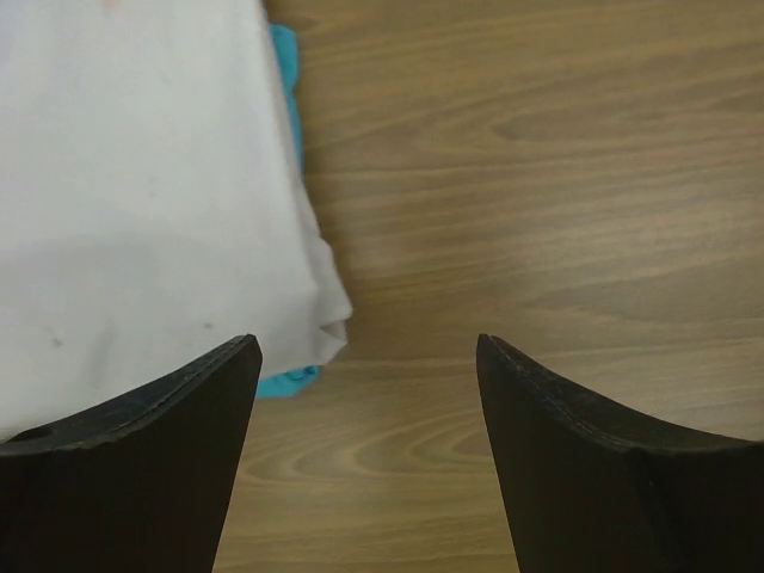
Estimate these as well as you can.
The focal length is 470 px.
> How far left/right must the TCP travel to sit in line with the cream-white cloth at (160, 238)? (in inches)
Approximately 3.9 inches left.
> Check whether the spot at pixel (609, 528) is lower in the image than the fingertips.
Yes.
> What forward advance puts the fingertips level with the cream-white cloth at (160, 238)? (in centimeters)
7.5 centimeters forward.
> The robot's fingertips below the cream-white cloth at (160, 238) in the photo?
Yes.
